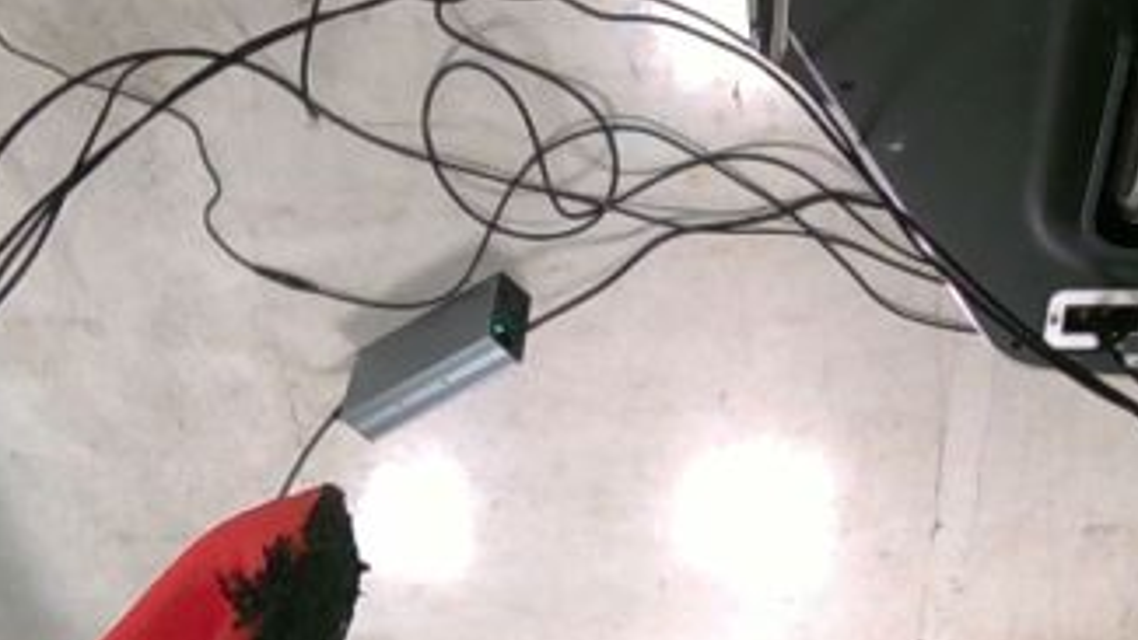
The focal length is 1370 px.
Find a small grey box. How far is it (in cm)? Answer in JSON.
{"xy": [435, 365], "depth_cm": 138.1}
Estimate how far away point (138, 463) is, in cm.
164.9
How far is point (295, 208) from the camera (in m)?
1.40
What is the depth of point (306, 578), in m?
0.09
